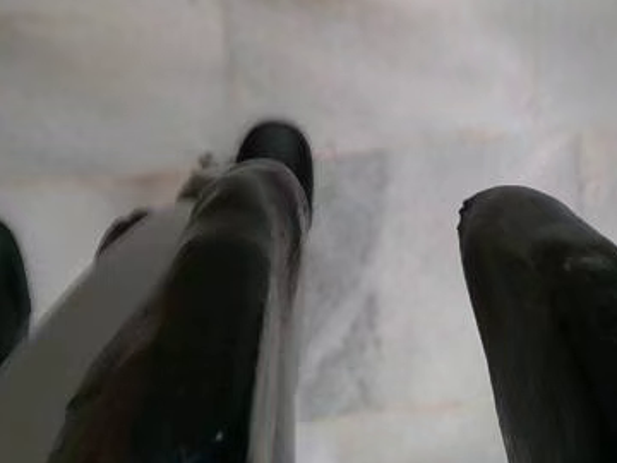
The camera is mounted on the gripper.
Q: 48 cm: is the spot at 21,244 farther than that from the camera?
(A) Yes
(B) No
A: (A)
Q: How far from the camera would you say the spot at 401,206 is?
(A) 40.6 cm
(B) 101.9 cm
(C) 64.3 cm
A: (C)
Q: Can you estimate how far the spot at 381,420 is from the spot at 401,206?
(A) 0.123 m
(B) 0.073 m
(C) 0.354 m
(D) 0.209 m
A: (D)
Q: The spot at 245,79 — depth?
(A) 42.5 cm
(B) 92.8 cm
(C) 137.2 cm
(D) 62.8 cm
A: (D)
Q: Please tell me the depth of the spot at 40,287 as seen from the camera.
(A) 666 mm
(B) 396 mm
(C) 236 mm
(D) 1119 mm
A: (A)
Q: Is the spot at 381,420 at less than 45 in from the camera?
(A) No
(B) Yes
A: (B)
